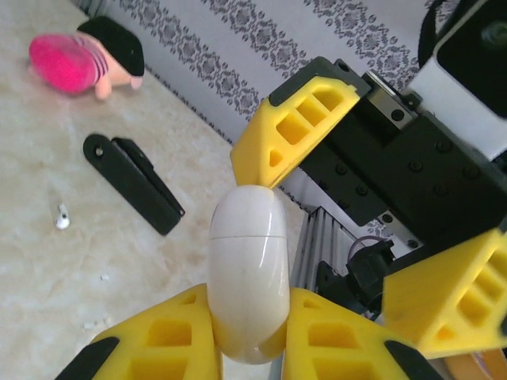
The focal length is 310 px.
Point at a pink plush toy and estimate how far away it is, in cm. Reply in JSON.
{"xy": [101, 57], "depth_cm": 46.7}
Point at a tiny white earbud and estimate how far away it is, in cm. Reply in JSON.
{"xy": [62, 221], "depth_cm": 31.2}
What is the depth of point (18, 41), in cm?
46.6
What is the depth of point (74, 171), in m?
0.376
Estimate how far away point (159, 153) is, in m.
0.512
